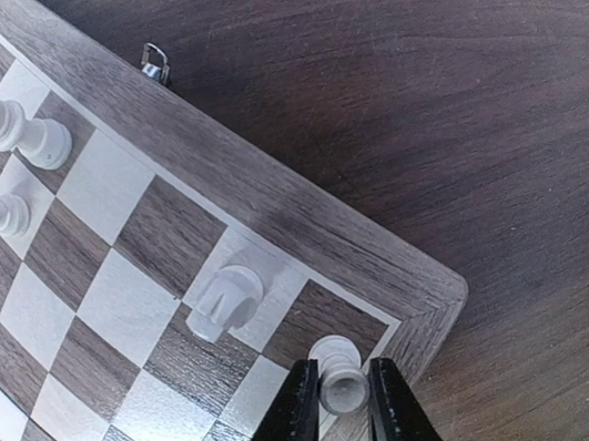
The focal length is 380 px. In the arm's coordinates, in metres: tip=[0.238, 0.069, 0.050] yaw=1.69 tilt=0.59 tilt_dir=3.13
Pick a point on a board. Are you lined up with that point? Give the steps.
Board: pixel (161, 200)
Going straight down, the gripper lands at: (344, 376)
Error right in the picture ~ -0.057 m
Error up in the picture ~ 0.051 m
Picture right, in the arm's axes = (cos(yaw), sin(yaw)) = (cos(1.69), sin(1.69)) = (-0.119, 0.993)
Picture up, in the arm's axes = (-sin(yaw), cos(yaw)) = (-0.993, -0.119)
Move = error right * picture right + error up * picture up = -0.057 * (-0.119, 0.993) + 0.051 * (-0.993, -0.119) = (-0.044, -0.063) m
Goal = tip + move = (0.238, 0.069) + (-0.044, -0.063) = (0.194, 0.006) m
Length of the move = sqrt((-0.044)**2 + (-0.063)**2) = 0.077 m
Lined up (within 0.02 m)? 0.077 >= 0.02, so no
